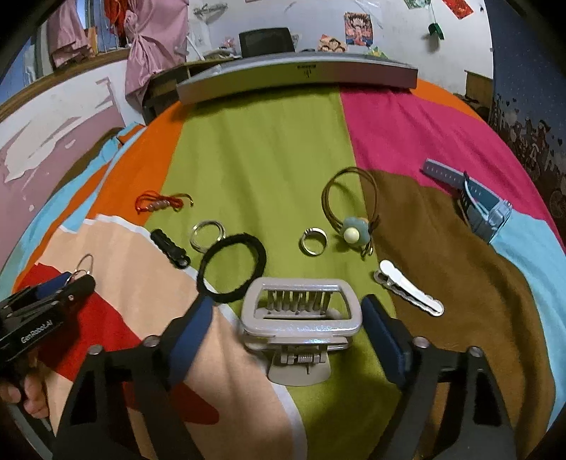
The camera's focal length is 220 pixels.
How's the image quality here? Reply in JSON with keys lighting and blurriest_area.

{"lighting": "bright and fairly even", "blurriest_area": "the dark gripper parts in the foreground"}

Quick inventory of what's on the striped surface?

There are some small metal rings, a black loop, a brown loop, a red coiled piece, a small black piece, a white-handled piece, a blue-grey clamp-like item and a ribbed silver-white object.

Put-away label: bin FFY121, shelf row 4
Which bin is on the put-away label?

Bin FFY121

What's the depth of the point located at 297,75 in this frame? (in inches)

~8.3 inches.

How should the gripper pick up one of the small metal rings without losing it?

Pinch it gently across its outer edges with a slow, light grip so it doesn't slip or flick away.

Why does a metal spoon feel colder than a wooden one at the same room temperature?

Metal conducts heat away from your hand faster than wood does, so it feels colder.

